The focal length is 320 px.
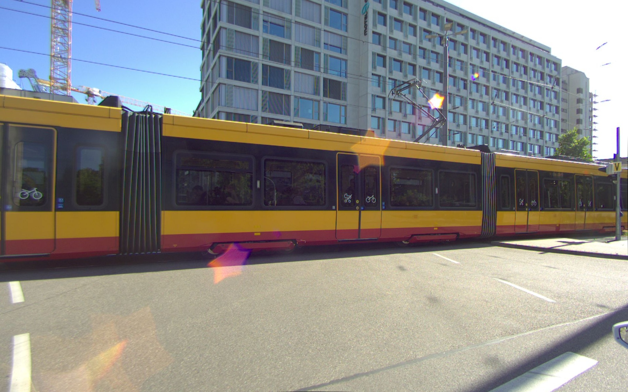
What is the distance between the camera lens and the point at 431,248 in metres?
9.73

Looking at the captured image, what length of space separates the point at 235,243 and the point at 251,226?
54 cm

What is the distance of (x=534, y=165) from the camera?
42.9 feet

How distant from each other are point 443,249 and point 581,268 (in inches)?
129

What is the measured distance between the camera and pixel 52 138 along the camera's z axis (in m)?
6.31

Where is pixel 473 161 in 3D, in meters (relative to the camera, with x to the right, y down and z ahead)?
(5.62, -1.27, 11.54)

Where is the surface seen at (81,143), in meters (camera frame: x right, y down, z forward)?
(-4.81, -1.08, 6.59)

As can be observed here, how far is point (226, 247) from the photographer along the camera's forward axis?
768 cm

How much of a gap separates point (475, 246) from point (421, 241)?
1802 millimetres

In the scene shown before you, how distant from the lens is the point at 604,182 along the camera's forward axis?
13.9 m

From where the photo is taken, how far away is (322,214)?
876cm

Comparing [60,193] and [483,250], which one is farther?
[483,250]

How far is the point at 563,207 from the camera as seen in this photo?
13.8m

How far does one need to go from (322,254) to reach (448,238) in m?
6.04

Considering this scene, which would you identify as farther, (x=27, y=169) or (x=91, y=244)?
(x=27, y=169)

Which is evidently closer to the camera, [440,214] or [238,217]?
[238,217]

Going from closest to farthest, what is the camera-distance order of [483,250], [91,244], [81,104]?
[91,244] < [81,104] < [483,250]

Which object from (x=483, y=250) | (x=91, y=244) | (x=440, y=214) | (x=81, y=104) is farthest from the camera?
(x=440, y=214)

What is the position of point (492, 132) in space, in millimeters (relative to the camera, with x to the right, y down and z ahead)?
(31330, -11198, 57252)

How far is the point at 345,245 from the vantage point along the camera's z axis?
10166 mm

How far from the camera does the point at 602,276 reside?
6.56m

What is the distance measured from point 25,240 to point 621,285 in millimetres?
11145

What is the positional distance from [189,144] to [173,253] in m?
2.52
